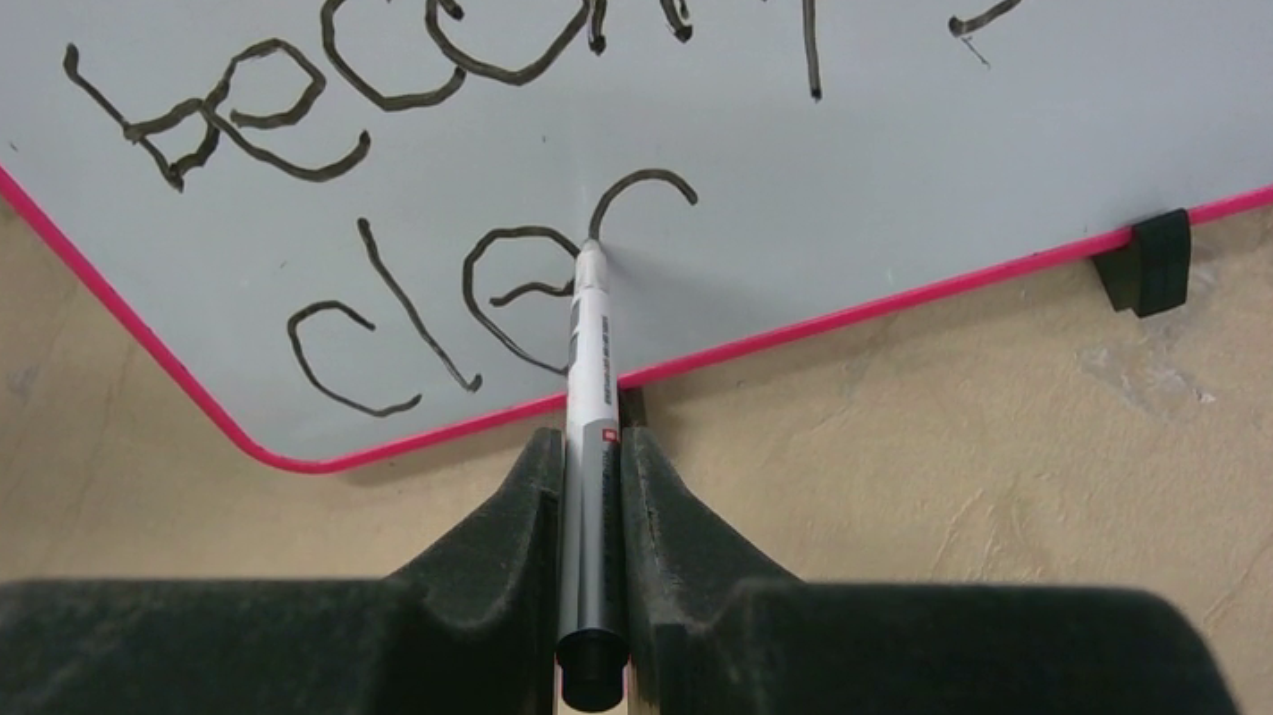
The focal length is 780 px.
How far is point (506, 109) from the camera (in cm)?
17.9
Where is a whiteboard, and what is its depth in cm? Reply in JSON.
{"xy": [311, 159], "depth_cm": 18.5}
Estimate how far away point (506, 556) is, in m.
0.085
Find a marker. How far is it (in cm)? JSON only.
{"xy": [590, 615], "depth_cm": 10.0}
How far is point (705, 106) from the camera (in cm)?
18.0
